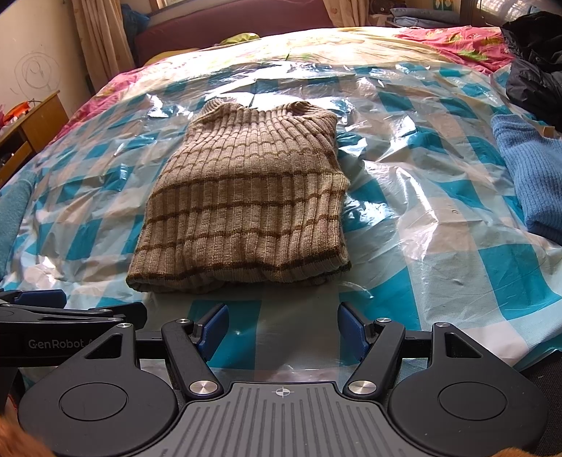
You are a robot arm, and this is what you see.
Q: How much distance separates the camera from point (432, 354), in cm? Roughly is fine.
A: 6 cm
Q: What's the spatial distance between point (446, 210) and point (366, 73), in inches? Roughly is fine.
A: 17 in
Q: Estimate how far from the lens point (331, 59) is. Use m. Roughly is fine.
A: 0.59 m
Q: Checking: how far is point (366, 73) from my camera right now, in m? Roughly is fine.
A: 0.48 m
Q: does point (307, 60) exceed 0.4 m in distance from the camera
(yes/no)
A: Yes
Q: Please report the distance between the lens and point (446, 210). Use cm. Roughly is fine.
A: 18 cm
